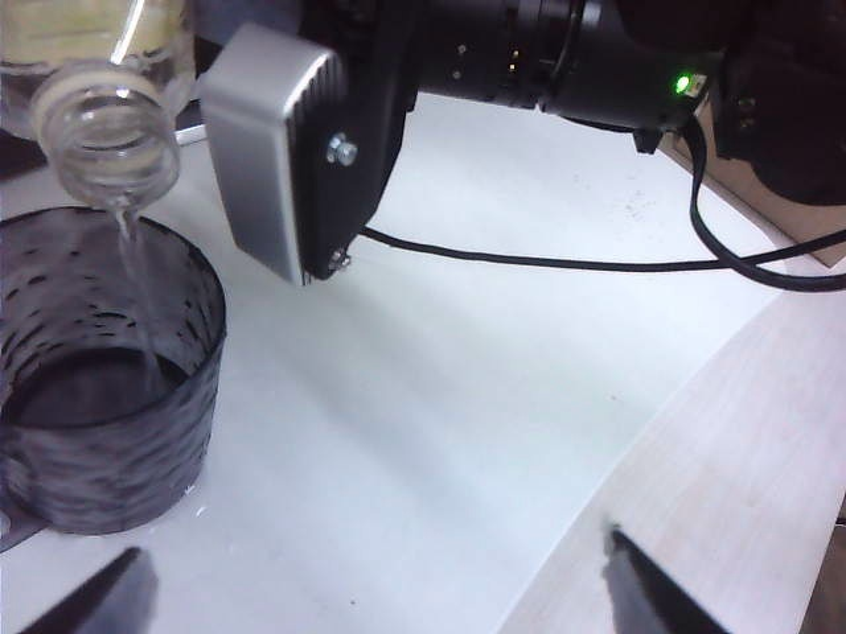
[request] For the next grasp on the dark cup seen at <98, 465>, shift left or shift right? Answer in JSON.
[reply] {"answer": "left"}
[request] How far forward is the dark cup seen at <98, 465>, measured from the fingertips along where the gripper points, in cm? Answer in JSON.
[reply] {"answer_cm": 6.9}
